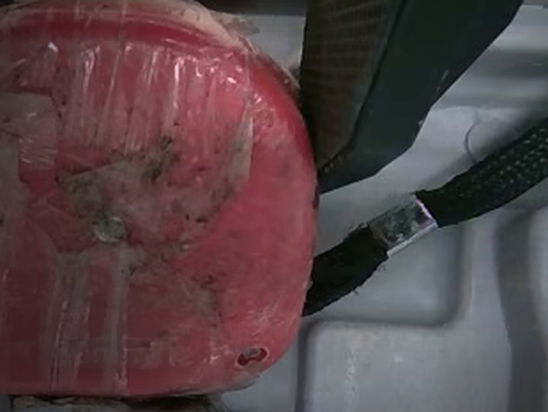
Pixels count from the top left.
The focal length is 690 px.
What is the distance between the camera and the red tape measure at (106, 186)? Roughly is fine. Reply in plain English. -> Close to 83 millimeters.
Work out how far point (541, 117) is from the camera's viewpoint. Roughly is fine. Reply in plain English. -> About 112 millimeters from the camera.
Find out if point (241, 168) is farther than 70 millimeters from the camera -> yes
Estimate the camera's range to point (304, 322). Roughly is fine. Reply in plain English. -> I'd estimate 109 millimeters.
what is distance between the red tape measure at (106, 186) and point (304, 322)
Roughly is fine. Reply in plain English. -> roughly 42 millimeters
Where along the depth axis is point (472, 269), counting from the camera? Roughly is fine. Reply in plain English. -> Its depth is about 110 millimeters.
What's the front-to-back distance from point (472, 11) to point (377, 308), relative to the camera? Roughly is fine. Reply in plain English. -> by 44 millimeters
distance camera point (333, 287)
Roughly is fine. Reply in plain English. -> 109 millimeters from the camera.
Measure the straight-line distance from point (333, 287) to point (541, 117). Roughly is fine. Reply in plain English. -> ~41 millimeters
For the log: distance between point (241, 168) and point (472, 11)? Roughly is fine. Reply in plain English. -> It's about 32 millimeters.
